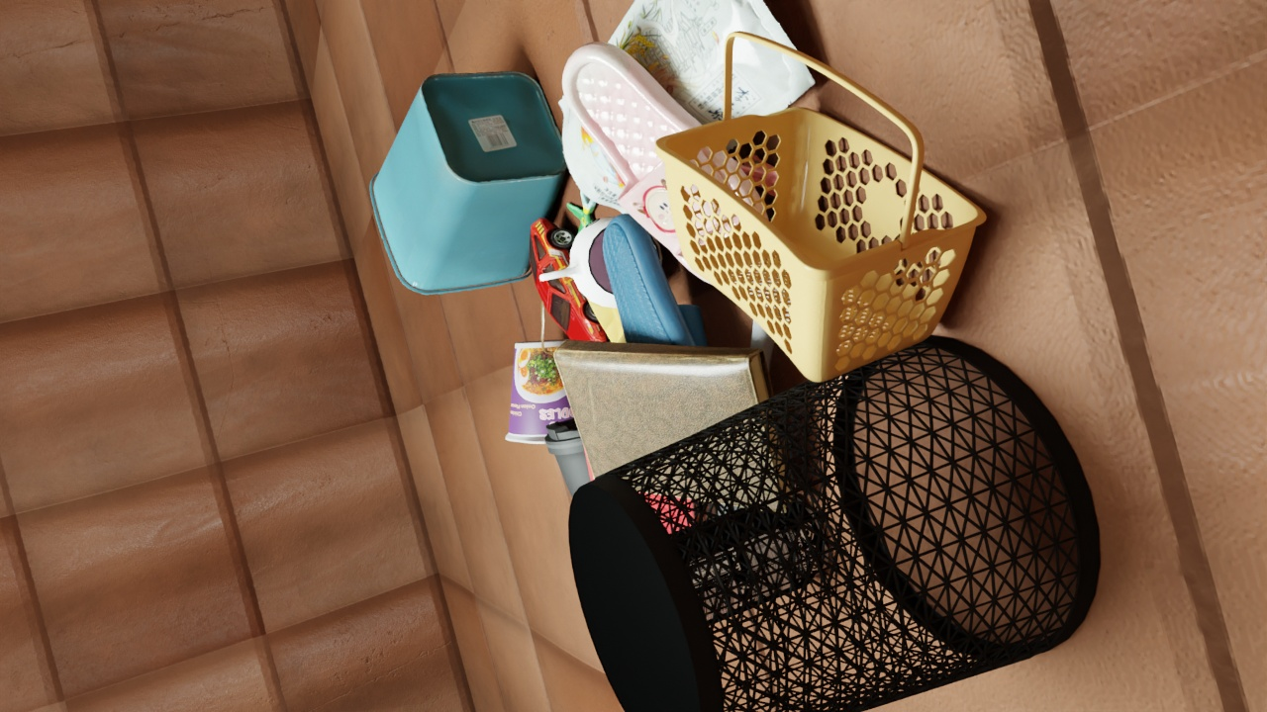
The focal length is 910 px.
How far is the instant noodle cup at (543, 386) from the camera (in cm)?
115.8
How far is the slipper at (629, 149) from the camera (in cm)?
70.4
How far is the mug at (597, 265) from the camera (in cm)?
89.2
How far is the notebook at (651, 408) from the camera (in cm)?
77.9
